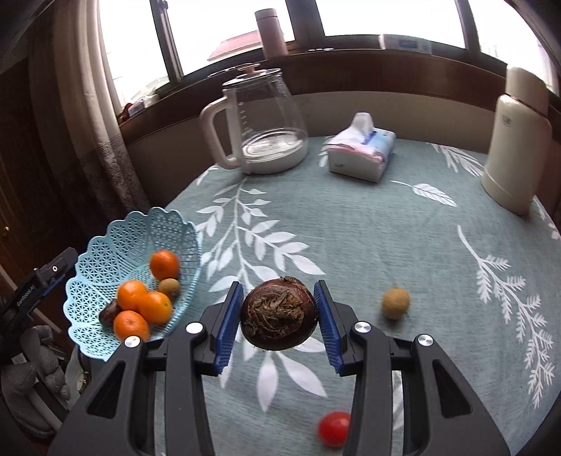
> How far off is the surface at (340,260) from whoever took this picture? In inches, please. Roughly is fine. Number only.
9
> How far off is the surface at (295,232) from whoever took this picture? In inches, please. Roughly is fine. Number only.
11
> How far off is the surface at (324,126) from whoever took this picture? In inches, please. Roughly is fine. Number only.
20
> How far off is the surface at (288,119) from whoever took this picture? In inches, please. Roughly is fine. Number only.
14
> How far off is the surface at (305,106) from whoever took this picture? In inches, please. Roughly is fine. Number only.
20
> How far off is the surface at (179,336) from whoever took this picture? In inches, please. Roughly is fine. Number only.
3
